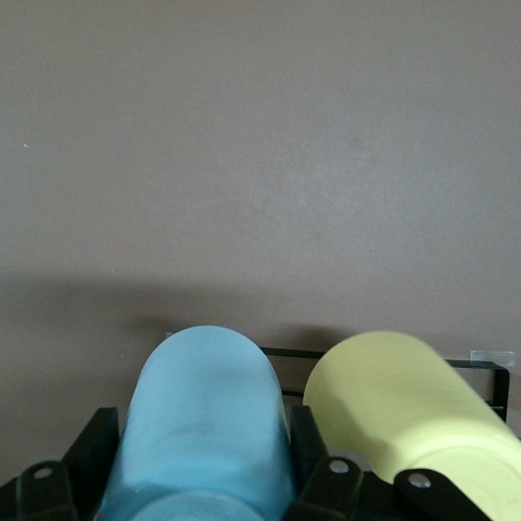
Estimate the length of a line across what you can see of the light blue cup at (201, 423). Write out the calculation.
True size ≈ 5.5 cm
Opposite edges: (126, 423), (284, 423)
Size in pixels = 284 - 126 = 158 px
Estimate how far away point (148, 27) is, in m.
0.274
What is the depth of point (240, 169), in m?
0.280
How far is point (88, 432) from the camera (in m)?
0.136
